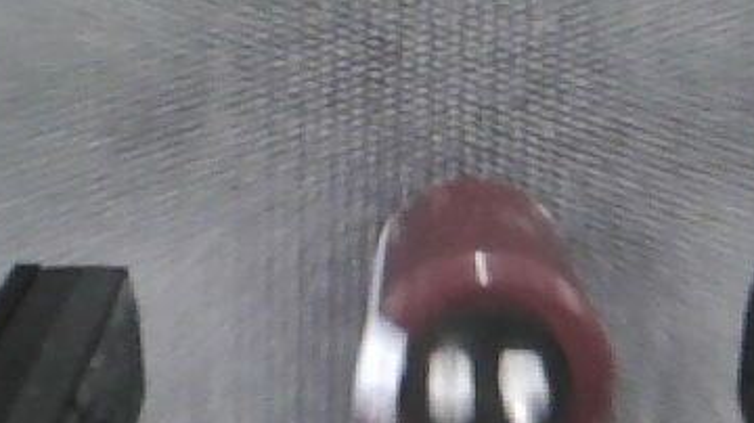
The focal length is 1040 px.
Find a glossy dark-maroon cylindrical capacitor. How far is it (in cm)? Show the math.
Pixel: (486, 363)
Edge pixels: (359, 412), (588, 302)
Size in pixels = sqrt((588 - 359)**2 + (412 - 302)**2) = 254 px
Physical size ~ 3.1 cm
Distance = focal length * physical size / size in pixels = 1040 * 3.1 / 254 = 12.7 cm
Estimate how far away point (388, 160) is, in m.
0.163
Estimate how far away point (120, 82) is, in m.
0.160
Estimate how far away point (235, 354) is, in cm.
16.5
